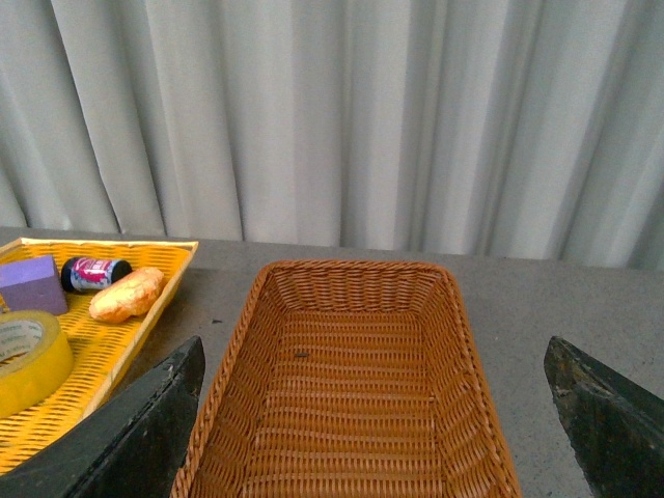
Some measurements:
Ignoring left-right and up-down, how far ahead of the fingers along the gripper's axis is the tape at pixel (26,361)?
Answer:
22.1 centimetres
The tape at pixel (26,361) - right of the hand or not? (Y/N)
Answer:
N
